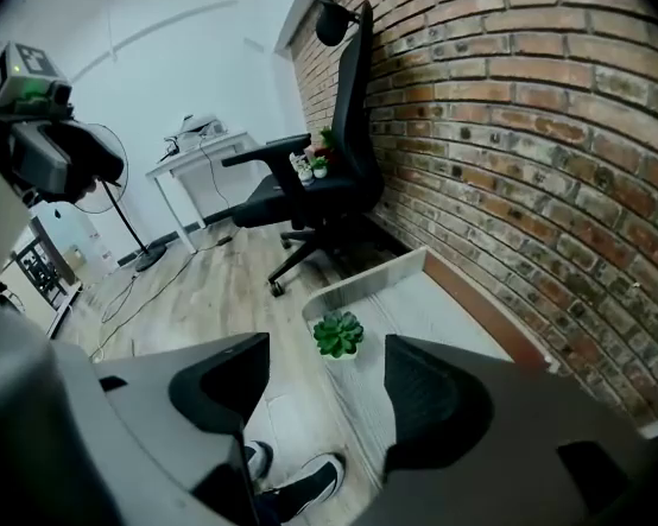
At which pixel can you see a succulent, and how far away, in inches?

x=339, y=334, 10in

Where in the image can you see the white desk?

x=206, y=153

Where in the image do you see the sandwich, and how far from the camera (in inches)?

Not in view

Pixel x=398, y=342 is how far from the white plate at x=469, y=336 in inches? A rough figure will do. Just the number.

White plate not visible

